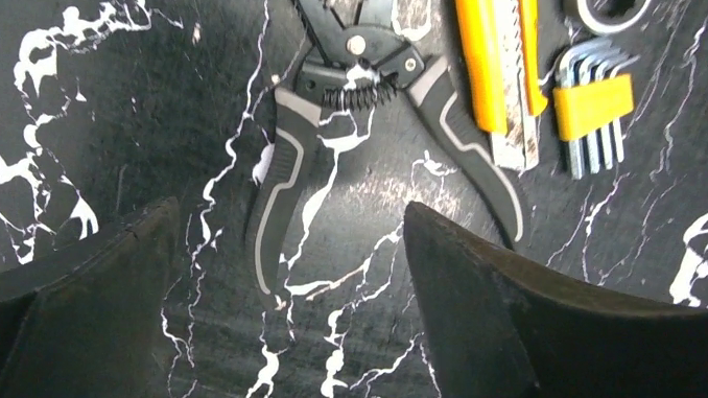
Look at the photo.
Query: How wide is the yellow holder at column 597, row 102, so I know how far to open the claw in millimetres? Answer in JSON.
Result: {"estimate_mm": 20}
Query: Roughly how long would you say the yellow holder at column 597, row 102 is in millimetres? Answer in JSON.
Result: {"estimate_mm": 36}
